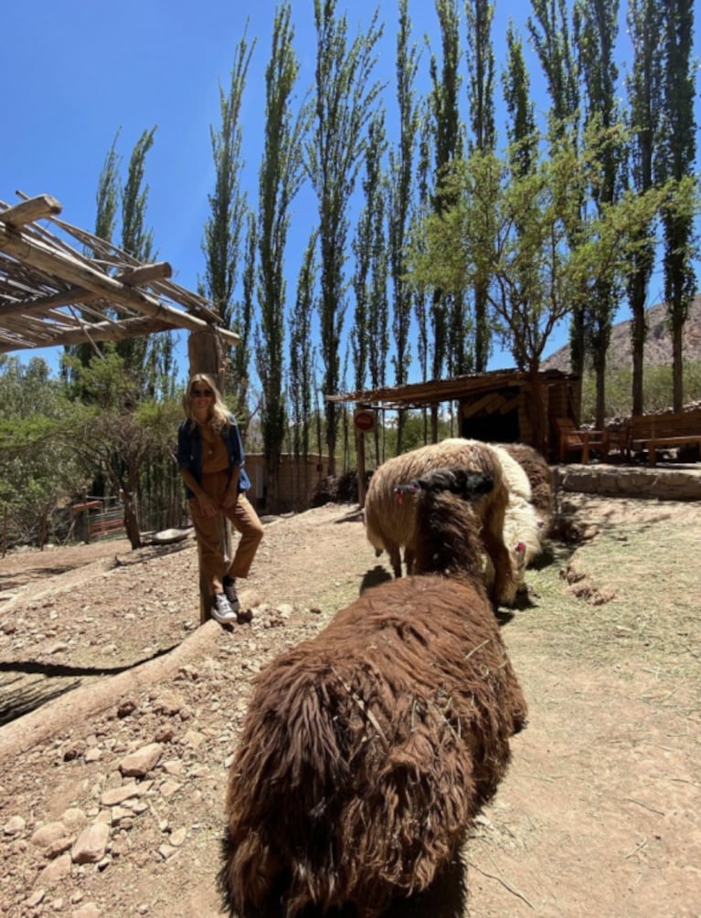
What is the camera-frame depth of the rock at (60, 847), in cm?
197.2
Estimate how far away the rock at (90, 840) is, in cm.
195.0
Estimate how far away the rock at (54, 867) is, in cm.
185.5
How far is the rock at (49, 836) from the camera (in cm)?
203.5
